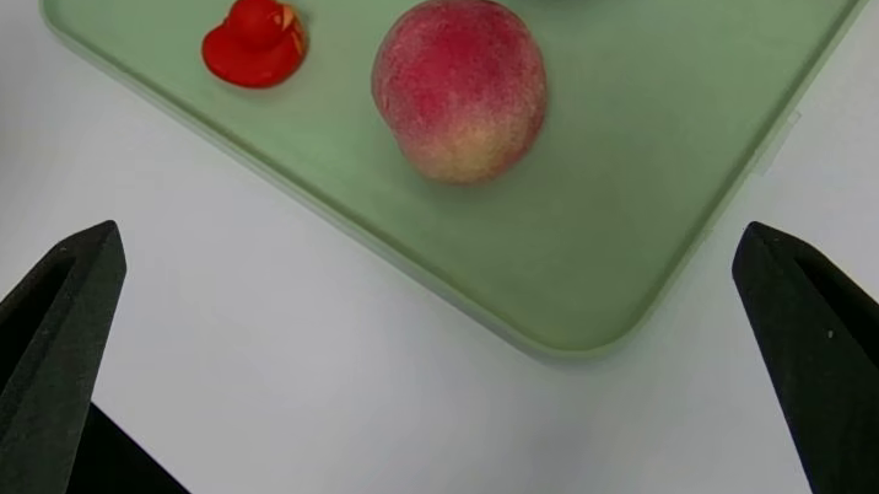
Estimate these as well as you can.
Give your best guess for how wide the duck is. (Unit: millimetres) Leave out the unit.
41

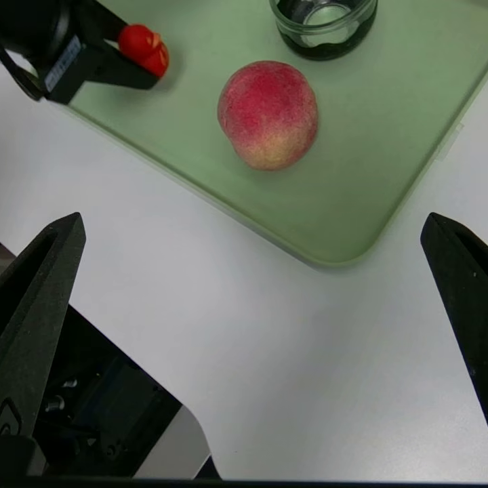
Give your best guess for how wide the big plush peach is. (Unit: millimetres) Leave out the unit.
66

